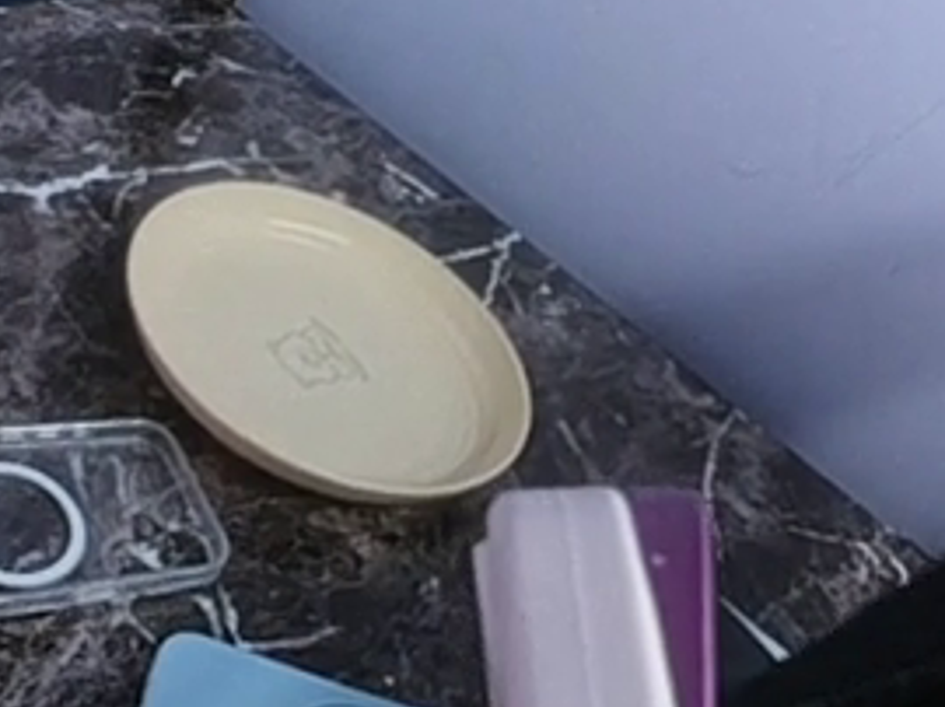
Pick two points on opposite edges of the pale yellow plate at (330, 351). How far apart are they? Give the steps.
Actual size ≈ 19.3 cm
Opposite edges: (131, 249), (520, 443)
Apparent size = sqrt((520 - 131)^2 + (443 - 249)^2) = 435 px
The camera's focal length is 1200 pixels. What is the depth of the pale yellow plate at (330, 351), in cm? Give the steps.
Distance = focal length * actual size / apparent size = 1200 * 19.3 / 435 = 53.2 cm
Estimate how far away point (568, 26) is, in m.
0.785
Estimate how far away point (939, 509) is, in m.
0.785
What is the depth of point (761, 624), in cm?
57.9
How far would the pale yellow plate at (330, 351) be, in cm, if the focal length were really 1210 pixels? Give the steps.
Distance = focal length * actual size / apparent size = 1210 * 19.3 / 435 = 53.7 cm
